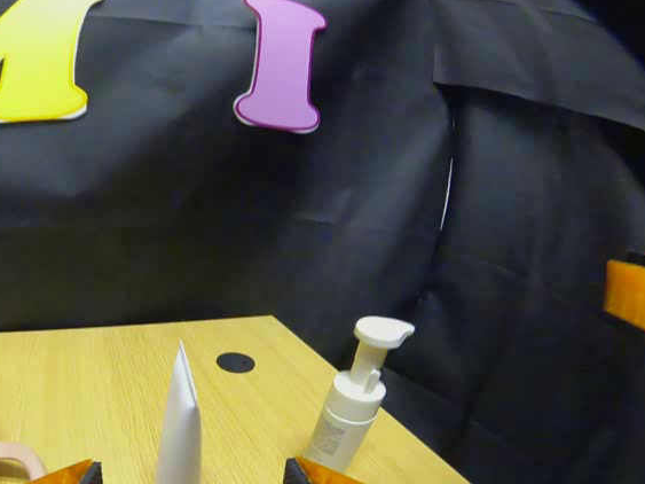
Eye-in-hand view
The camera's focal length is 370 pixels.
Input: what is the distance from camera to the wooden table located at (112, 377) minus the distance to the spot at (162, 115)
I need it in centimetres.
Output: -10.0
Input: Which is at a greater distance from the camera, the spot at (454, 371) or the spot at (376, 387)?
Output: spot at (454, 371)
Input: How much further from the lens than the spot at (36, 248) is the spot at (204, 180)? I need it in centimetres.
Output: 13.2
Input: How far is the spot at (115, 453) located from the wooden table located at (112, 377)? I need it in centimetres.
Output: 12.5
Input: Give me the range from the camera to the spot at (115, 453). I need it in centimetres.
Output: 22.8
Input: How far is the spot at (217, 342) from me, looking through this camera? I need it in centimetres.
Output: 47.9
